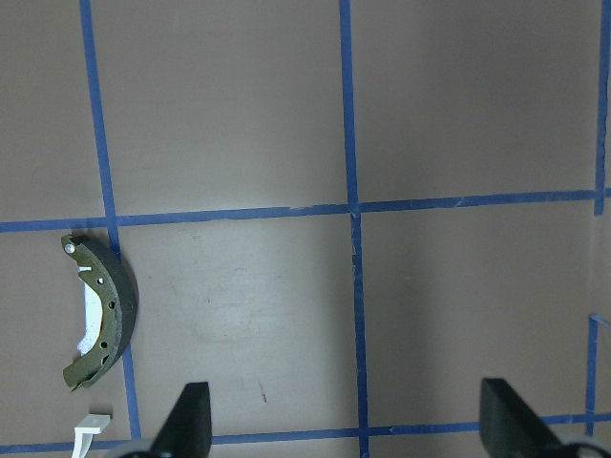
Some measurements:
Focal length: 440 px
The camera is separated from the brake shoe at (116,317) by seventeen inches.
From the lens, pixel (410,302) is about eighteen inches away.
Along the camera's viewing axis, pixel (589,367) is eighteen inches out.
The depth of pixel (459,52) is sixteen inches.
In this image, the depth of pixel (154,111) is roughly seventeen inches.
Pixel (534,236) is at a depth of seventeen inches.
